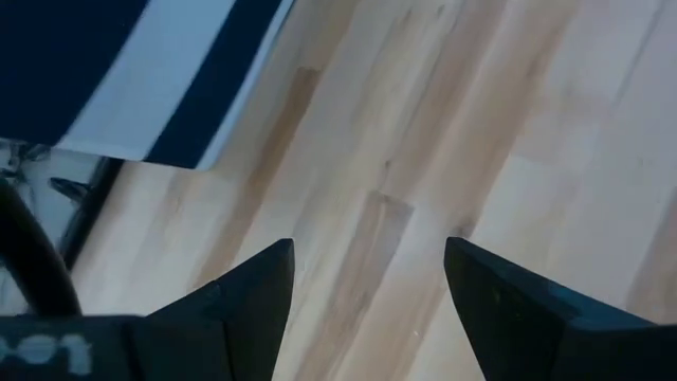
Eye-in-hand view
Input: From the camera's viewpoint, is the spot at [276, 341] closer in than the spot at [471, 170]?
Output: yep
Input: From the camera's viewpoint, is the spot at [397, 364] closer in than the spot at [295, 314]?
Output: yep
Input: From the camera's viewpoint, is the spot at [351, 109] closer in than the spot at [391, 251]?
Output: nope
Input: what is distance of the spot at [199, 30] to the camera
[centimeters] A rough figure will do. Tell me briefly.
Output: The spot at [199, 30] sits about 26 centimetres away.
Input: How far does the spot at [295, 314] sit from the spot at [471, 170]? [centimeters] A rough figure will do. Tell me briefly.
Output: It's about 18 centimetres.
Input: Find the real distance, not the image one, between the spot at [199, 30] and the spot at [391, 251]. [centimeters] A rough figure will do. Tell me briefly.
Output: 22 centimetres
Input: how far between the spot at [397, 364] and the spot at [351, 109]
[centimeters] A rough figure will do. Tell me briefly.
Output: Approximately 20 centimetres.
